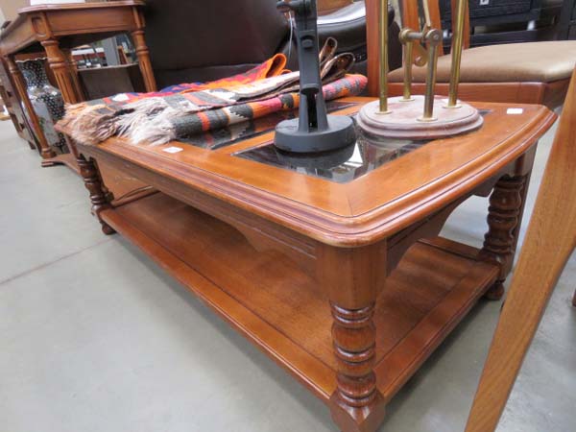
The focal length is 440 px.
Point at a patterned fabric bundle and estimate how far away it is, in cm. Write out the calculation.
Pixel: (204, 103)
Edge pixels: (66, 129), (363, 77)
Span in pixels = √((363 - 66)² + (129 - 77)²) = 302 px
Physical span ≈ 85.8 cm
Distance from the camera = focal length × physical span / span in pixels = 440 × 85.8 / 302 = 125.0 cm
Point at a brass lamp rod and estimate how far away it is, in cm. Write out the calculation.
Pixel: (431, 73)
Edge pixels: (427, 121), (434, 29)
Span in pixels = √((434 - 427)² + (121 - 29)²) = 92 px
Physical span ≈ 17.8 cm
Distance from the camera = focal length × physical span / span in pixels = 440 × 17.8 / 92 = 85.1 cm
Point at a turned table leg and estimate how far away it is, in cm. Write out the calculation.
Pixel: (504, 227)
Edge pixels: (492, 299), (512, 177)
Span in pixels = √((512 - 492)² + (299 - 177)²) = 124 px
Physical span ≈ 31.6 cm
Distance from the camera = focal length × physical span / span in pixels = 440 × 31.6 / 124 = 112.1 cm
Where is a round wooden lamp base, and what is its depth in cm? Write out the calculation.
Pixel: (414, 121)
Edge pixels: (357, 119), (483, 119)
Span in pixels = 483 - 357 = 126 px
Physical span ≈ 25.9 cm
Distance from the camera = focal length × physical span / span in pixels = 440 × 25.9 / 126 = 90.4 cm
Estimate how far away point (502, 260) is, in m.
1.141
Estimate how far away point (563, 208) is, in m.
0.580
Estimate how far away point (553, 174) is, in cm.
58.3
